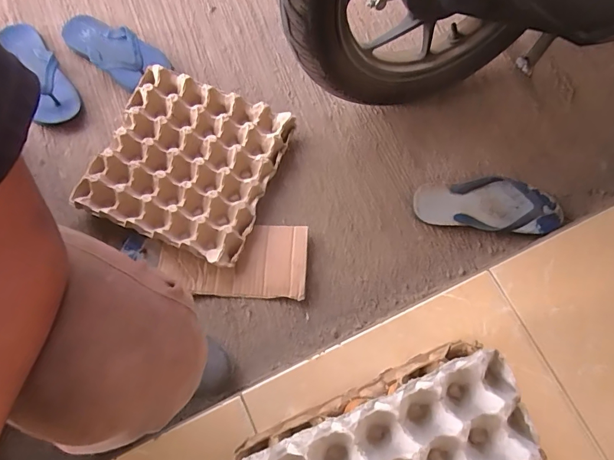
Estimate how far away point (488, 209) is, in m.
0.74
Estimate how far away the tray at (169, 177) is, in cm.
75.6
